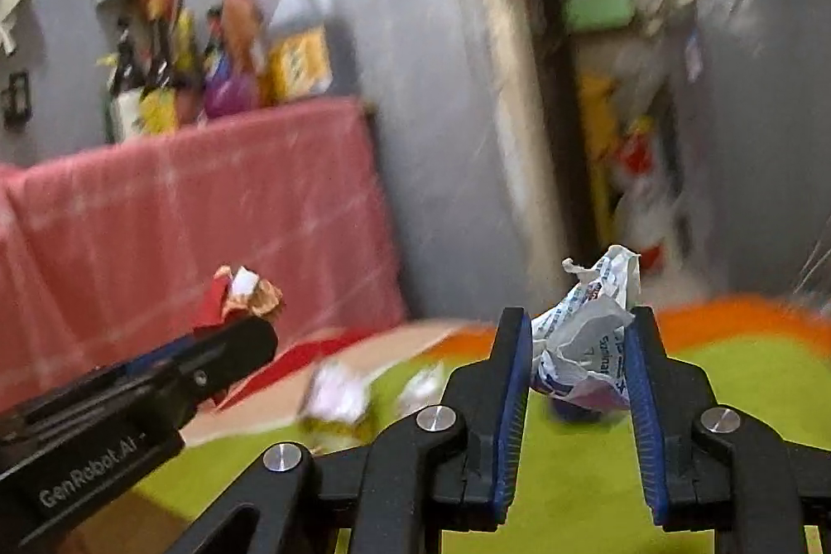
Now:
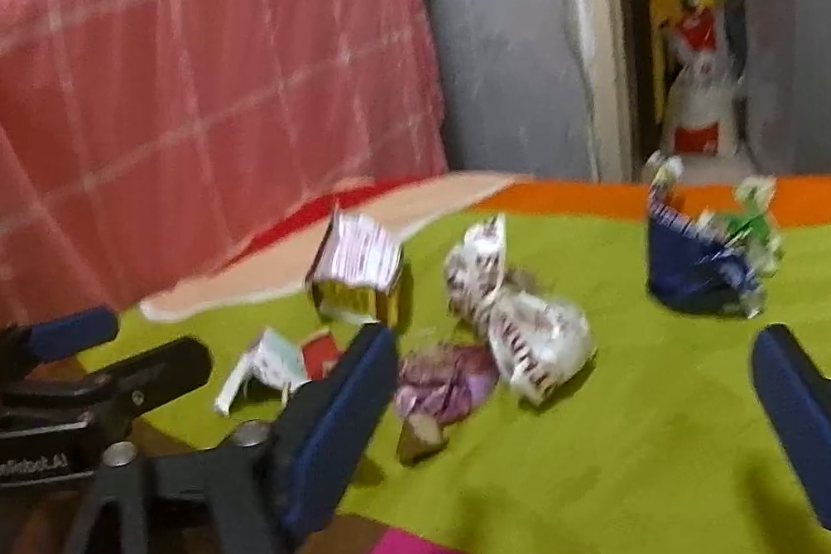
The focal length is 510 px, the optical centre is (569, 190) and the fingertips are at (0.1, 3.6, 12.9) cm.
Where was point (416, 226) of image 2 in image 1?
[378, 372]
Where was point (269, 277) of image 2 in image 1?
[266, 411]
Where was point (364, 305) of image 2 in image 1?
[343, 431]
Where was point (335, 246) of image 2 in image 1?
[320, 386]
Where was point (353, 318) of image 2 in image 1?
[335, 441]
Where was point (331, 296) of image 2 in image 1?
[319, 425]
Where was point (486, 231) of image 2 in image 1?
[428, 374]
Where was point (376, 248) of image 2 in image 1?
[351, 388]
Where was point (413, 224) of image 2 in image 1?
[376, 370]
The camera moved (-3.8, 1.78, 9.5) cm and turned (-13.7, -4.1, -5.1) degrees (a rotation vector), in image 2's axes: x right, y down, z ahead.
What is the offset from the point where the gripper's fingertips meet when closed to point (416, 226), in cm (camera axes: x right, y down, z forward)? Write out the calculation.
Same point in image 1: (378, 372)
Lens distortion: too large to triangulate
Depth ≈ 32.2 cm
Right of the camera ≈ -10.0 cm
Down from the camera ≈ 2.3 cm
Offset = (right, down, depth) - fingertips = (-10.0, 2.3, 32.2) - (0.1, 3.6, 12.9) = (-10.1, -1.3, 19.3) cm
Would closing now pinch that exact spot? no
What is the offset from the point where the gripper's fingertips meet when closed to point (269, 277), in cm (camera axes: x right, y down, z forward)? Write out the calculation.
Same point in image 1: (266, 411)
Lens distortion: too large to triangulate
Depth ≈ 27.3 cm
Right of the camera ≈ -18.6 cm
Down from the camera ≈ 5.3 cm
Offset = (right, down, depth) - fingertips = (-18.6, 5.3, 27.3) - (0.1, 3.6, 12.9) = (-18.7, 1.7, 14.4) cm
Would closing now pinch that exact spot? no
